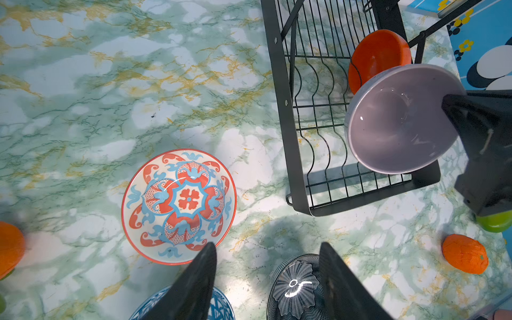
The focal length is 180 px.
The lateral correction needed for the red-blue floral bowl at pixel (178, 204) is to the left.
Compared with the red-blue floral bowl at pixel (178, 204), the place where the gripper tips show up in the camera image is lower.
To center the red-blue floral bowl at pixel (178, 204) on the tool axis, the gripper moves 12.0 cm left and 8.9 cm down.
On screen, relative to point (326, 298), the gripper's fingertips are higher.
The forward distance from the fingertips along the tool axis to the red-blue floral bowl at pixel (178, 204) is 13.1 cm.
